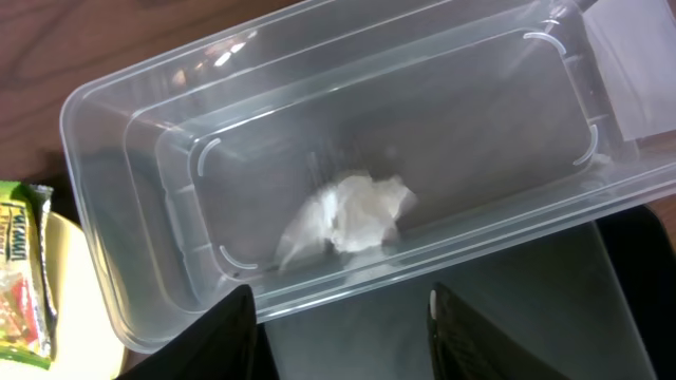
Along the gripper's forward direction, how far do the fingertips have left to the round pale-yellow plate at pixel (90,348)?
106 millimeters ahead.

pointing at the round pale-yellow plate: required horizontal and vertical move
Shift 182 millimeters left and 142 millimeters down.

